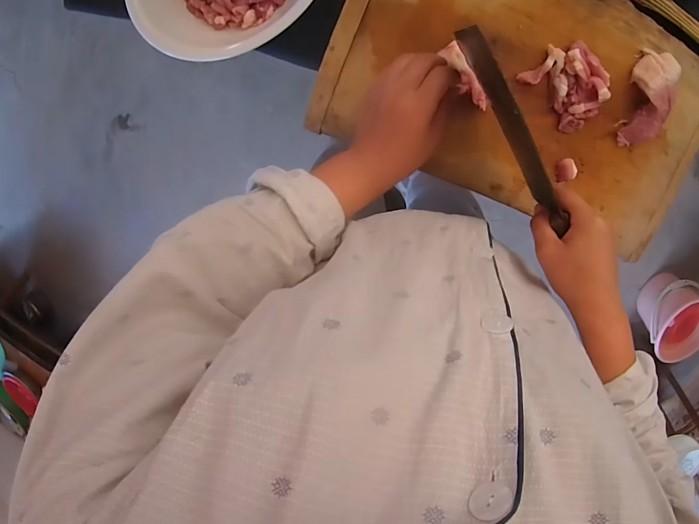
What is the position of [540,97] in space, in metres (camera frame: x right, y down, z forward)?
(0.205, -0.181, 0.378)

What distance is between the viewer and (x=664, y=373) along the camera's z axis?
1416mm

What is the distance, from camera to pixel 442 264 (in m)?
0.273

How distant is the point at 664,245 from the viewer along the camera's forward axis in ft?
4.518

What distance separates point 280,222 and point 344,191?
0.232 feet

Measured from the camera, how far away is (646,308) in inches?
56.81

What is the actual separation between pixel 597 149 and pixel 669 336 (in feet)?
4.854

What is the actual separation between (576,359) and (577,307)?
0.115 metres

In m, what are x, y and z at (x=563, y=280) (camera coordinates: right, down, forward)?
(0.182, 0.016, 0.310)

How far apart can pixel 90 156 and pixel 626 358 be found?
1.767m

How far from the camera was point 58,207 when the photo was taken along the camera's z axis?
55.40 inches

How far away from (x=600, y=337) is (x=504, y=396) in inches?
7.22

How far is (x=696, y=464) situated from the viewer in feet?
3.696

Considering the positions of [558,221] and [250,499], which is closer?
[250,499]

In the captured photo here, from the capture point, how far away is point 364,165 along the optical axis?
0.347m

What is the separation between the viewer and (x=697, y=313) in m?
1.319

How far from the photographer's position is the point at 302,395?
153 millimetres

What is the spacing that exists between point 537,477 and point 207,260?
246mm

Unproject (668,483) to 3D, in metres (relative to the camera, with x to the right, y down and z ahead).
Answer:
(0.256, 0.185, 0.214)
